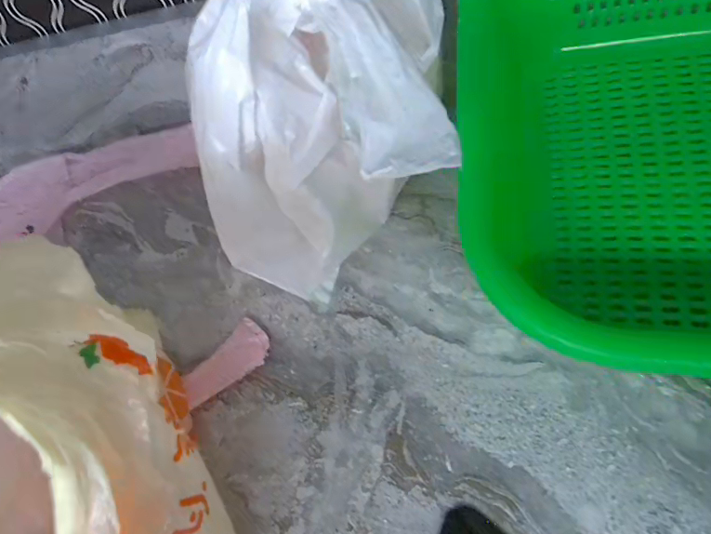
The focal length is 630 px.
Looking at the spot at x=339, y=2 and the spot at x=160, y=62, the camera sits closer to the spot at x=339, y=2.
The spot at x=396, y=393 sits 437 millimeters from the camera.
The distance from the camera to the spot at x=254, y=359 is 447 millimeters.
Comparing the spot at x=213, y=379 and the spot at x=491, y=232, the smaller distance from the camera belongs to the spot at x=491, y=232.
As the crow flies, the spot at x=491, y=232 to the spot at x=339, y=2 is 139 millimeters.
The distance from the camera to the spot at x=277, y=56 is 358 millimeters.
